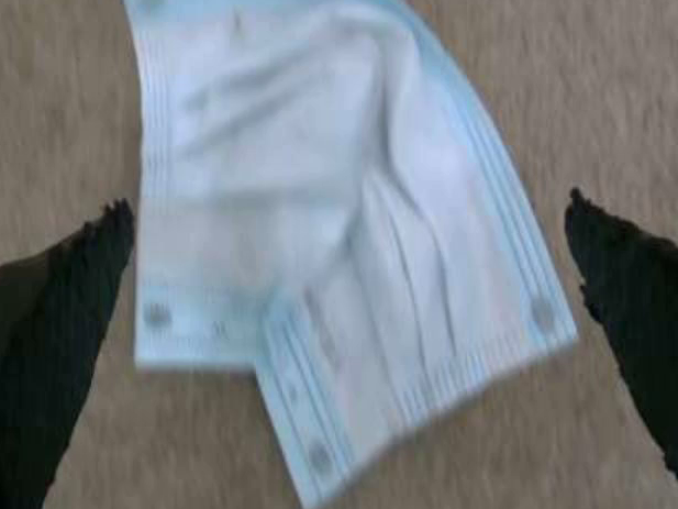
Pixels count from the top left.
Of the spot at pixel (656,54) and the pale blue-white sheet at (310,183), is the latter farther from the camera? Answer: no
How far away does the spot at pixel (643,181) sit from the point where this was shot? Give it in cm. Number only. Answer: 16.6
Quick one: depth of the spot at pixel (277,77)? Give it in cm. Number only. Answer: 13.9
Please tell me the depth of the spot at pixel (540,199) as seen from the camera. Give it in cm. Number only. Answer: 16.0
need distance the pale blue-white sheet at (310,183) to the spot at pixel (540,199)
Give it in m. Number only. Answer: 0.070
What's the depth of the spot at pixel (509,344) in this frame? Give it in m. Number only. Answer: 0.151
